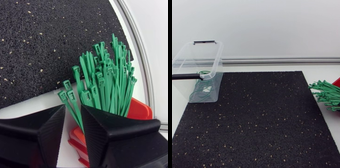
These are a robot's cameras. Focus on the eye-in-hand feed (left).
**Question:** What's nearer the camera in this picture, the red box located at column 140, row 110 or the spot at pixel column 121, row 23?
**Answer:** the red box located at column 140, row 110

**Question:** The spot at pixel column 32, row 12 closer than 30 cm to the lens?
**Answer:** yes

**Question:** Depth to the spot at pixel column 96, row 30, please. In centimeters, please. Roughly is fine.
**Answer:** 26 cm

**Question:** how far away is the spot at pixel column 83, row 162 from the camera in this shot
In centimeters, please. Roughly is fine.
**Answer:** 20 cm

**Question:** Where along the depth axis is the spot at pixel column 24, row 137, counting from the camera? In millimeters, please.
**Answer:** 36 mm

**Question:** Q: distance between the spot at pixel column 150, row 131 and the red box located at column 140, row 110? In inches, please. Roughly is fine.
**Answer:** 7 in

